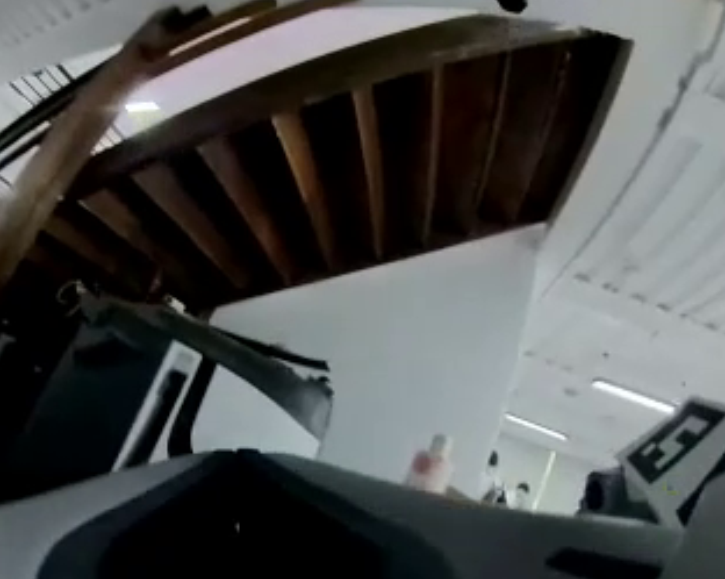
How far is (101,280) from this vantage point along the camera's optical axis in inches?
56.92

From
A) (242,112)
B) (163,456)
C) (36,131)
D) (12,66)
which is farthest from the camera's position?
(12,66)

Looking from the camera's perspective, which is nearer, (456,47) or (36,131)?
(456,47)

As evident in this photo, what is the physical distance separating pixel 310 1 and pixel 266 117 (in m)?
0.53

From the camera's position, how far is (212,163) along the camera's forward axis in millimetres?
1100

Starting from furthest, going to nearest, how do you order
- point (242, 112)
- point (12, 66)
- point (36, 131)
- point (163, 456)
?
point (12, 66)
point (36, 131)
point (242, 112)
point (163, 456)

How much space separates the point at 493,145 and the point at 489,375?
1078mm

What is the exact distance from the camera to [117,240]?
143.8cm

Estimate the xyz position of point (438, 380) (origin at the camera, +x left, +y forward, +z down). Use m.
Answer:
(-0.387, 1.810, 0.446)

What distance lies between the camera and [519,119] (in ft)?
4.69

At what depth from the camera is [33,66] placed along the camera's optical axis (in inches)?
66.47

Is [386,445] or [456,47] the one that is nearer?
[456,47]

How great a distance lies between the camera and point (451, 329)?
1.92m

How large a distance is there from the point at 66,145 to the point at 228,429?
46.40 inches

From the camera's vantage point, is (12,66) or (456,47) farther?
(12,66)

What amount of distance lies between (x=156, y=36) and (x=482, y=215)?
1911 mm

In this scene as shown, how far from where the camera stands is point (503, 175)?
5.756 feet

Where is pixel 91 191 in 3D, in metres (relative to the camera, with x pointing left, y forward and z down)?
(0.952, 0.976, -0.370)

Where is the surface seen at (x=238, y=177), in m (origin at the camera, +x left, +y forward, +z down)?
(0.462, 1.265, -0.443)

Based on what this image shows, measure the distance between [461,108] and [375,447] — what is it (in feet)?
4.92

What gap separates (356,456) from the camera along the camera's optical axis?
64.19 inches

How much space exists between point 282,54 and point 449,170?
901mm

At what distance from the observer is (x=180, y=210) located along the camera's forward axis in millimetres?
1275
